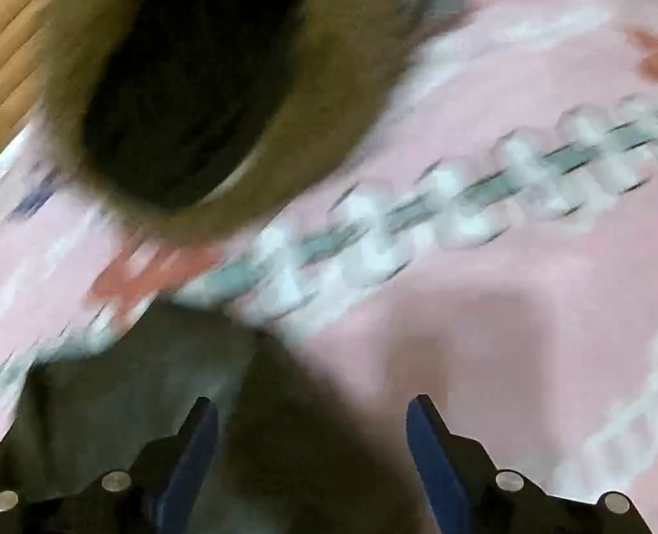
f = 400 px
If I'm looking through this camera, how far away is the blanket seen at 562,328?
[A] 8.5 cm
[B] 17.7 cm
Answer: [B] 17.7 cm
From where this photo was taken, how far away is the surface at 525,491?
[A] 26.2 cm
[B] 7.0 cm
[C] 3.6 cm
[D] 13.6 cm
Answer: [B] 7.0 cm
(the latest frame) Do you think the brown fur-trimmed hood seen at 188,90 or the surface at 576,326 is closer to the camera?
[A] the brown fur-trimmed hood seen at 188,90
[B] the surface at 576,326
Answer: [B] the surface at 576,326
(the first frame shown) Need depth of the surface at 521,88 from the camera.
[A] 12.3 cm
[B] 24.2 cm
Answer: [B] 24.2 cm
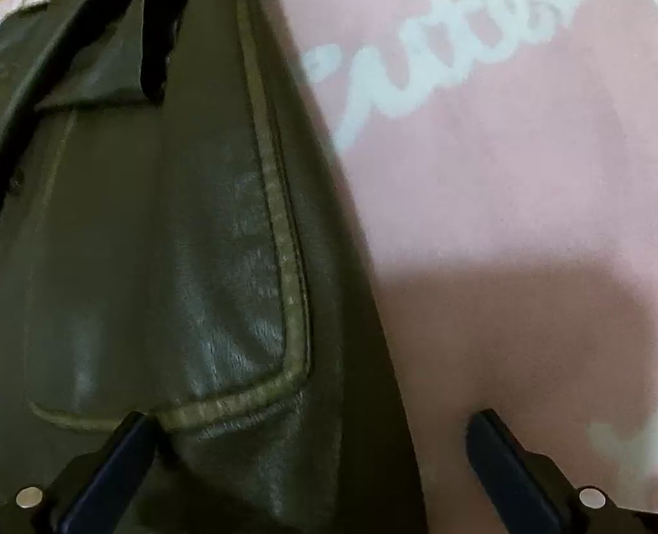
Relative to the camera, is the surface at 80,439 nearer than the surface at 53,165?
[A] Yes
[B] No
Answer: [A] Yes
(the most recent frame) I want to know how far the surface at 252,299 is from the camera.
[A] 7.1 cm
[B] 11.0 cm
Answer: [B] 11.0 cm
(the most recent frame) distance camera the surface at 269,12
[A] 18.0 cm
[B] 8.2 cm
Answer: [A] 18.0 cm
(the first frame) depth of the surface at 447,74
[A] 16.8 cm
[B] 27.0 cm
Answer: [B] 27.0 cm
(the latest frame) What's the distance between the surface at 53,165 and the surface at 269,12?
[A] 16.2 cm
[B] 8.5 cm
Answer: [A] 16.2 cm
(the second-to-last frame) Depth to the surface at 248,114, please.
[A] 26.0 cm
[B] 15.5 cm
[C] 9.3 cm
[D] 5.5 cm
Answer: [A] 26.0 cm
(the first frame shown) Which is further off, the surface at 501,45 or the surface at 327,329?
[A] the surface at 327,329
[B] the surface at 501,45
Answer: [B] the surface at 501,45
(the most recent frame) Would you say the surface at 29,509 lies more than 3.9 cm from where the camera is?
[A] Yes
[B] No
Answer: [A] Yes
